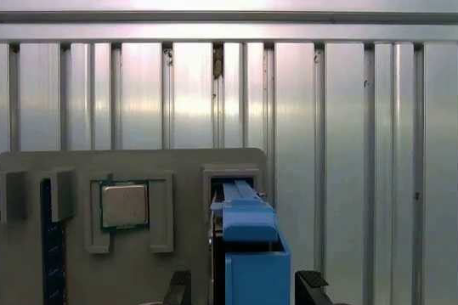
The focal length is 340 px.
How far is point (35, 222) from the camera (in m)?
0.255
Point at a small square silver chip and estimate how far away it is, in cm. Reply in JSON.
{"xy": [124, 205], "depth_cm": 24.7}
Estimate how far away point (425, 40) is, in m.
0.266
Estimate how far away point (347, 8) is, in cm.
26.4
